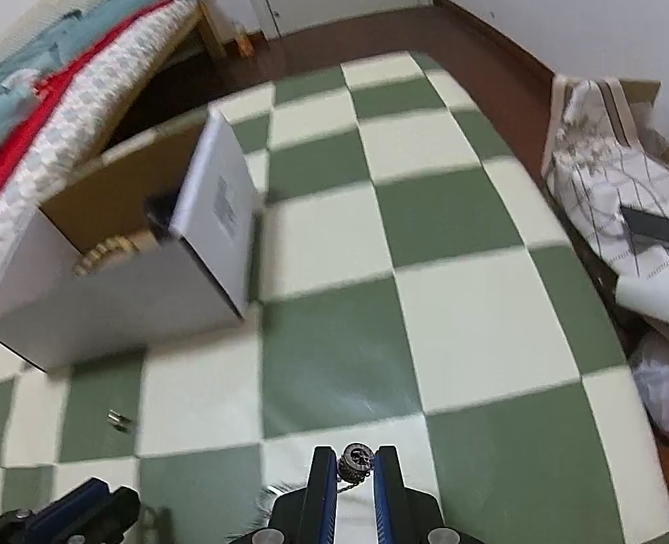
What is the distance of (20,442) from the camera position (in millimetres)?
216

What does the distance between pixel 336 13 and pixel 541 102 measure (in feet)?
4.721

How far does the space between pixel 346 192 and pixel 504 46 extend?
1536 mm

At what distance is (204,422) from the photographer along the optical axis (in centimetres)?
19.2

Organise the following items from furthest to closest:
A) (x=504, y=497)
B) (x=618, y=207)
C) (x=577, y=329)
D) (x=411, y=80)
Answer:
(x=618, y=207) → (x=411, y=80) → (x=577, y=329) → (x=504, y=497)

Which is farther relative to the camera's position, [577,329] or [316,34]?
[316,34]

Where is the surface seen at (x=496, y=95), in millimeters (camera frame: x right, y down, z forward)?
(499, -590, 1162)

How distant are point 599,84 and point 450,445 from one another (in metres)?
0.698

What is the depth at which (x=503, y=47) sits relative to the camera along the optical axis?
1370 millimetres

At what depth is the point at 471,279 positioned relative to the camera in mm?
207

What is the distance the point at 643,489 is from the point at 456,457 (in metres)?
0.089

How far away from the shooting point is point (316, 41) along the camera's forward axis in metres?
1.839

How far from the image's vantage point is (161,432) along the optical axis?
0.194 m

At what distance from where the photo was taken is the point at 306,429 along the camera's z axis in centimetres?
17.7

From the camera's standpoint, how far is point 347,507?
0.492ft

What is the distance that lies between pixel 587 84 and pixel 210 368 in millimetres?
709

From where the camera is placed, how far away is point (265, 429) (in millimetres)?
182

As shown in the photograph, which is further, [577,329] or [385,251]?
[385,251]

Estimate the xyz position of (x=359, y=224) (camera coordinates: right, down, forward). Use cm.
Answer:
(1.5, -2.9, 25.1)

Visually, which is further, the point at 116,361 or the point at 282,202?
the point at 282,202

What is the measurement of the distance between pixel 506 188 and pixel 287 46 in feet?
6.640

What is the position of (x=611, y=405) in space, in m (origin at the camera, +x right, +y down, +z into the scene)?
(0.126, 0.054, 0.147)

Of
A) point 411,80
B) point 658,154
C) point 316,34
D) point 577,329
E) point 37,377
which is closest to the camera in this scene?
point 577,329
